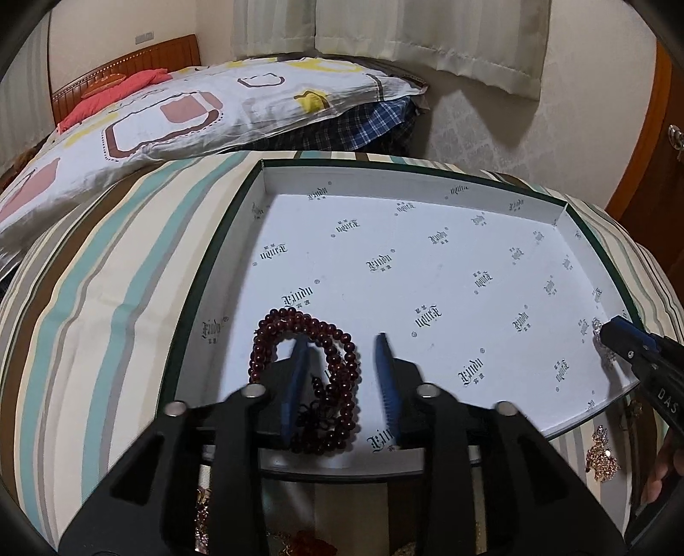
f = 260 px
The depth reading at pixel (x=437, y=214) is 21.8 cm.
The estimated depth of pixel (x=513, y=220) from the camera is 22.7 cm.
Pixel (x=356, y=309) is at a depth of 15.1 cm.
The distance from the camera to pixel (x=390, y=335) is 14.2 cm.
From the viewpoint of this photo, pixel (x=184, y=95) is 42.8 cm away.
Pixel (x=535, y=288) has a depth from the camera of 17.0 cm.
